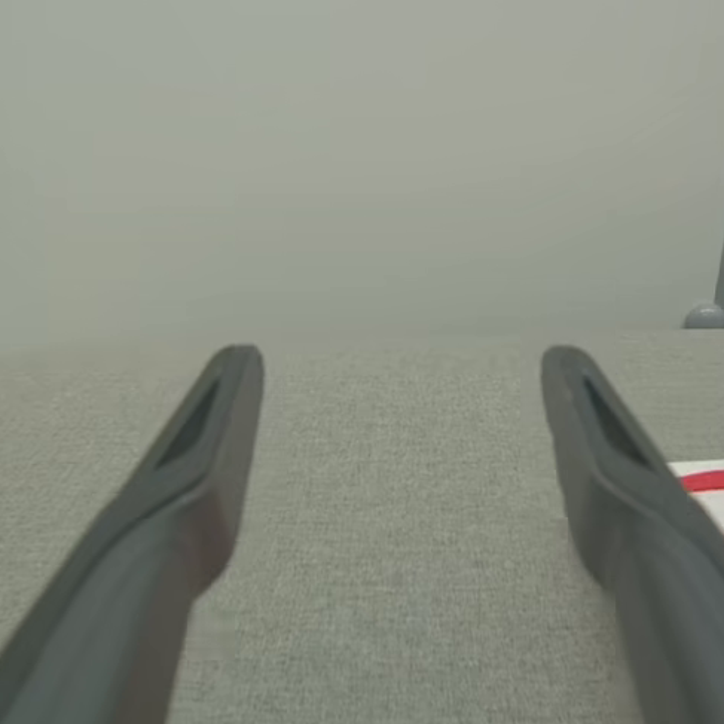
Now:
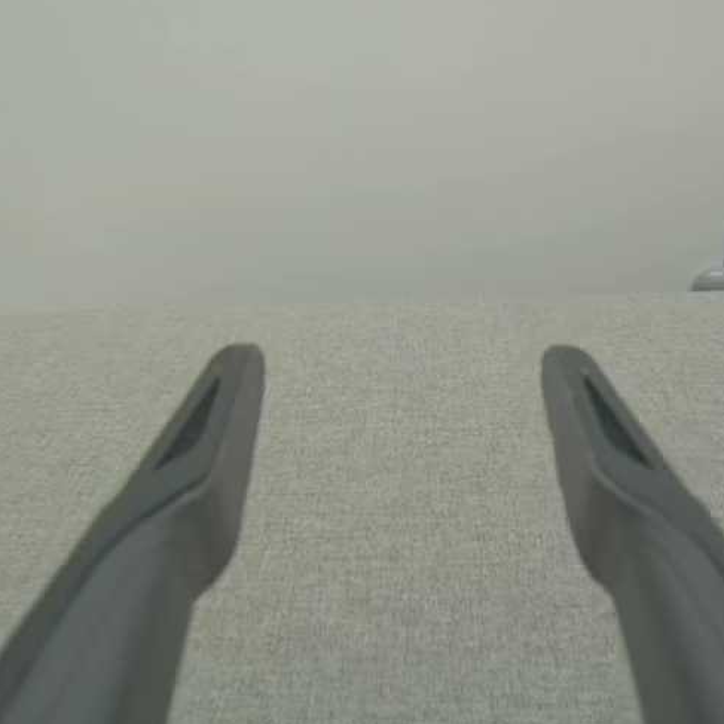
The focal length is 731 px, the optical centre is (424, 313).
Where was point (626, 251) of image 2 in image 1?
[620, 288]
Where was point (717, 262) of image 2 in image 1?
[707, 299]
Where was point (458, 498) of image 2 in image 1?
[458, 527]
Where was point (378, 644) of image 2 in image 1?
[384, 663]
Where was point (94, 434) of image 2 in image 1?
[112, 466]
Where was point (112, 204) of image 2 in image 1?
[121, 241]
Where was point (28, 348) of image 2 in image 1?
[46, 383]
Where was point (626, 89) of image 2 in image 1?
[618, 134]
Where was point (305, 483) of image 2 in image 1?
[314, 513]
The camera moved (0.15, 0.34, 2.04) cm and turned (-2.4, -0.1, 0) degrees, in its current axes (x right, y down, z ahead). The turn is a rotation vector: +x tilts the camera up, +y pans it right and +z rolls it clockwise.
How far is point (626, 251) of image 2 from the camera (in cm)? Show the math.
Match in image 1: (620, 288)
Lens distortion: small
Corrected for the turn = (620, 288) rotated by (2.4, 0.1, 0) degrees = (622, 257)
Disparity in y = 257 - 251 = 6 px, too small to triangulate
Depth by eye ≈ 71.8 cm
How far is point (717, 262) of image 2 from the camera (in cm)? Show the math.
Match in image 1: (707, 299)
Lens distortion: small
Corrected for the turn = (707, 299) rotated by (2.4, 0.1, 0) degrees = (709, 268)
Disparity in x = 709 - 717 = -8 px, too small to triangulate
Depth by eye ≈ 71.8 cm
